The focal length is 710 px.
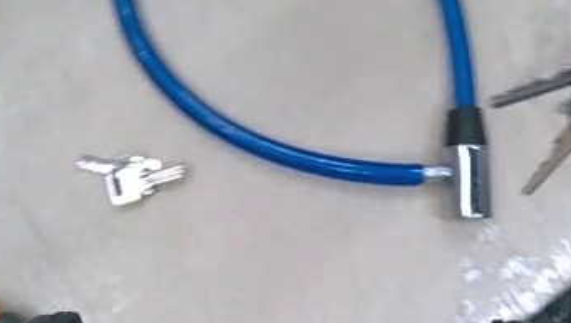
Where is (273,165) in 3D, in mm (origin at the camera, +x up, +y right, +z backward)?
(-3, -6, -389)

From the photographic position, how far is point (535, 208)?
0.40m

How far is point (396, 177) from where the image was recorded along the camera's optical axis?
14.90 inches

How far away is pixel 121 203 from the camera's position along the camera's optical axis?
0.38 meters

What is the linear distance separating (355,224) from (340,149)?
42mm

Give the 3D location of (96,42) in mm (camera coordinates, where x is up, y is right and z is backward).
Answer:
(63, -100, -389)

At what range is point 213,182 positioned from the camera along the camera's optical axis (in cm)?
38.6

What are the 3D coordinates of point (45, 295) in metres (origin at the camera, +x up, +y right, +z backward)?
(-0.071, -0.126, -0.376)

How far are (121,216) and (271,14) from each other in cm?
13.7

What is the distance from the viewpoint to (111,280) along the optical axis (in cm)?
37.8

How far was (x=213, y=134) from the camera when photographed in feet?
1.25

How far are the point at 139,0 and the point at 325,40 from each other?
0.336ft

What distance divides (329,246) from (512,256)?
0.343ft

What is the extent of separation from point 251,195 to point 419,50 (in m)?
0.12

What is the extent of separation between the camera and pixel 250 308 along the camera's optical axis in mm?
382

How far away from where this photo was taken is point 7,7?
1.274 feet

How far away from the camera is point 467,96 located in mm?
385
